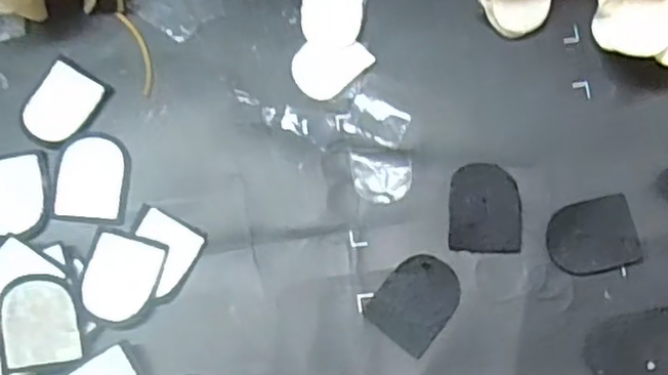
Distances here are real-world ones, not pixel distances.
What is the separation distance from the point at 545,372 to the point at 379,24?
150 millimetres

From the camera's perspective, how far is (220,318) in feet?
0.834

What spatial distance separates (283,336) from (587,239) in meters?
0.119

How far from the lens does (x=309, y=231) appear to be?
26.1 cm

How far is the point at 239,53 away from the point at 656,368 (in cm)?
19.9

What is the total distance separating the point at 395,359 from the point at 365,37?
0.127m

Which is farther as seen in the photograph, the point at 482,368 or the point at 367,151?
the point at 367,151

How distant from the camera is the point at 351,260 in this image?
256 millimetres

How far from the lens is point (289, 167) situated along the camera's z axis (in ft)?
0.873

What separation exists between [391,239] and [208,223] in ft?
0.229

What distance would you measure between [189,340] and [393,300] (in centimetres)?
7.7

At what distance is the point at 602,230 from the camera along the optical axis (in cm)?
24.6

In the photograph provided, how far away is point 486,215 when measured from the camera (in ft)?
0.827

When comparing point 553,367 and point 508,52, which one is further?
point 508,52

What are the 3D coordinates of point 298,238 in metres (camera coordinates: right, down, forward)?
(-0.013, 0.019, 0.261)

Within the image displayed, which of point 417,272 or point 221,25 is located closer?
point 417,272

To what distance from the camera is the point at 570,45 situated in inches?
10.55

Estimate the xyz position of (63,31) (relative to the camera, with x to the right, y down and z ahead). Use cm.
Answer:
(-10.9, -6.3, 29.1)

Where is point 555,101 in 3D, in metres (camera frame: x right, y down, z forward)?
(0.088, -0.034, 0.264)

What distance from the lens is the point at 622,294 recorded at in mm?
243

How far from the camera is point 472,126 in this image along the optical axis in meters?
0.265
